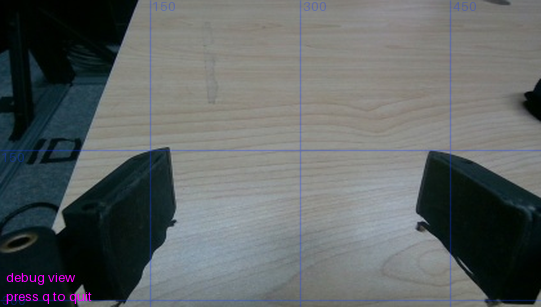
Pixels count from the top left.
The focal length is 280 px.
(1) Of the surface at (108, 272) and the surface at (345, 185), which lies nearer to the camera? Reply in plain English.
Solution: The surface at (108, 272), it seems.
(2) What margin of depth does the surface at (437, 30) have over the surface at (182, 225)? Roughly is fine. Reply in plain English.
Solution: It's 8 in farther away.
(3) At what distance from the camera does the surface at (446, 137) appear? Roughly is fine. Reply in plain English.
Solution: 8 in.
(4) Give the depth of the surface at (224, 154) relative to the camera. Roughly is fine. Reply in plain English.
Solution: The surface at (224, 154) sits about 7 in away.
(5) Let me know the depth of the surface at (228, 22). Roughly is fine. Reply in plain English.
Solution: Somewhere near 13 in.
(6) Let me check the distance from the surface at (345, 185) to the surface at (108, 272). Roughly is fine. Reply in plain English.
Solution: They're about 5 in apart.
